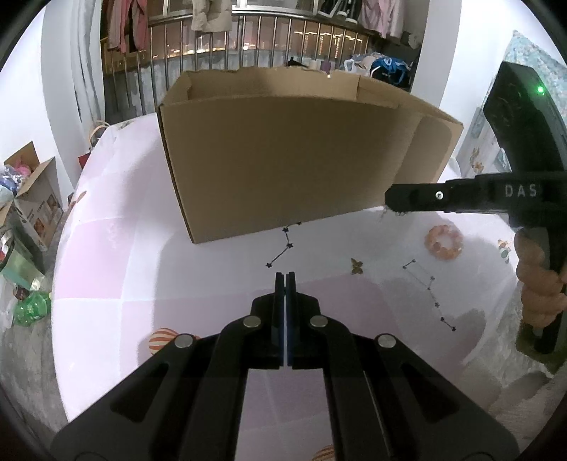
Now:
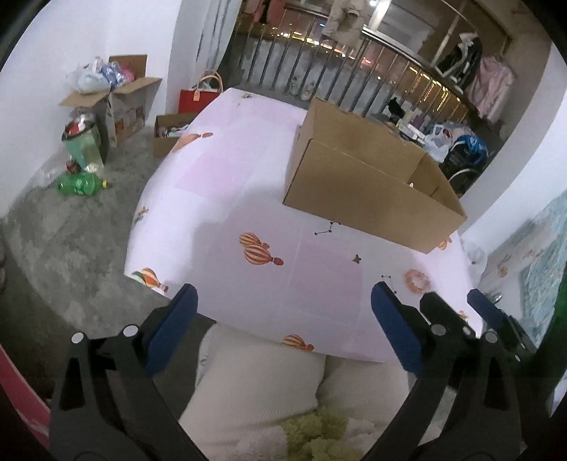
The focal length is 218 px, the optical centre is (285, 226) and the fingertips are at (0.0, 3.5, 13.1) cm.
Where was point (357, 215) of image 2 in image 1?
[322, 190]
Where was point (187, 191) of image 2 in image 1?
[67, 295]
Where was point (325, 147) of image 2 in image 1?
[183, 105]
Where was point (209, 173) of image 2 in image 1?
[85, 251]
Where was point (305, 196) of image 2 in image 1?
[219, 209]
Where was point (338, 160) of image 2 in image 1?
[225, 113]
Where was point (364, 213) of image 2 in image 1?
[331, 180]
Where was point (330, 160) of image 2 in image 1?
[210, 122]
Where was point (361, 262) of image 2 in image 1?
[365, 268]
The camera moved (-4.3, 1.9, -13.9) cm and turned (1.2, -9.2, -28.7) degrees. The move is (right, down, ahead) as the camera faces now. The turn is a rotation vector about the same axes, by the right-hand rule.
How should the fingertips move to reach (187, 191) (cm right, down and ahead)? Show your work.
Same point in image 1: (67, 295)
Lens distortion: too large to triangulate
Estimated depth ≈ 27.9 cm
Right of the camera ≈ -13.6 cm
Down from the camera ≈ -4.8 cm
From the fingertips = (right, down, depth) - fingertips = (-13.6, -4.8, 27.9) - (0.0, 3.5, 13.1) = (-13.6, -8.3, 14.8) cm
Is that point where the fingertips would close? no
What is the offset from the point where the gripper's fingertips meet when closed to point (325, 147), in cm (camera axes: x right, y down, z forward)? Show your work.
Same point in image 1: (183, 105)
Lens distortion: too large to triangulate
Estimated depth ≈ 23.4 cm
Right of the camera ≈ 4.5 cm
Down from the camera ≈ -9.0 cm
From the fingertips = (right, down, depth) - fingertips = (4.5, -9.0, 23.4) - (0.0, 3.5, 13.1) = (4.5, -12.5, 10.3) cm
Is that point where the fingertips would close? no
